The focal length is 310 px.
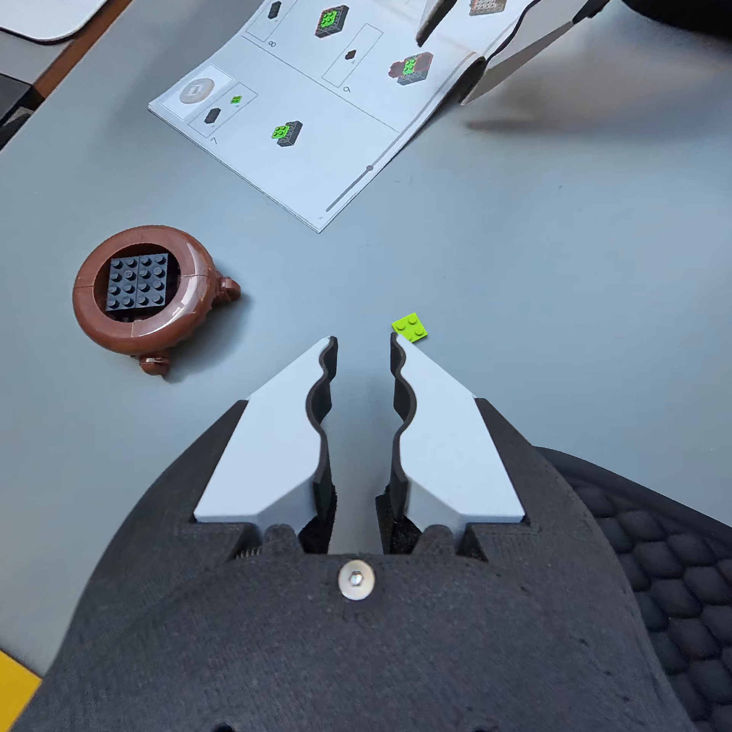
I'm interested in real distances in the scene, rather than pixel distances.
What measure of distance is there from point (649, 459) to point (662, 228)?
14.8cm

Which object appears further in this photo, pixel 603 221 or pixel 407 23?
pixel 407 23

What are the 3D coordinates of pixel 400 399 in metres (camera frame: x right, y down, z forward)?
(0.012, 0.012, 0.106)

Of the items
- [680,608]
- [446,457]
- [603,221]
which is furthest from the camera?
[603,221]

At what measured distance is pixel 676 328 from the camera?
0.18 m

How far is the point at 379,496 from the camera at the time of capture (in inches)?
6.43

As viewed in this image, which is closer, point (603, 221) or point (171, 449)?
point (171, 449)

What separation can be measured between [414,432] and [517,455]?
0.084ft

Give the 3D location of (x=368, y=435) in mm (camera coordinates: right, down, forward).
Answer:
(1, 39, 172)

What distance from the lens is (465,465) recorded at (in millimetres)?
74

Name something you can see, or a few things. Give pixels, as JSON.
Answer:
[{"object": "lime green plate", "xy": [410, 327]}]

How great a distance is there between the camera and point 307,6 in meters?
0.25

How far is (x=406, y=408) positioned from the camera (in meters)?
0.10

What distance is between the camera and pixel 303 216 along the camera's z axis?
208 millimetres

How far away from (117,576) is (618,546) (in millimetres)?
184

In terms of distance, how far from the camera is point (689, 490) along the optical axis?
160 millimetres

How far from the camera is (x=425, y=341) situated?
185 millimetres

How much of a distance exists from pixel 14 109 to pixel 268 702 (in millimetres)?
410
